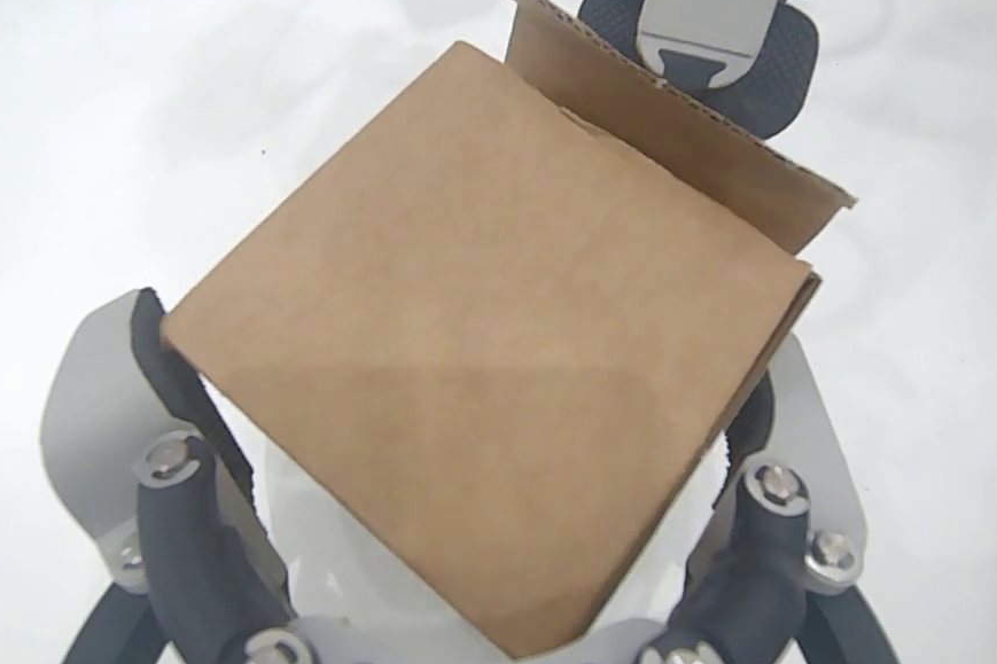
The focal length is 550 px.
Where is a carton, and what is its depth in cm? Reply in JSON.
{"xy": [493, 336], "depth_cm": 9.3}
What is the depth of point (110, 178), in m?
0.19
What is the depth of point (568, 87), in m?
0.11
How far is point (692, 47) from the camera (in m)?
0.10
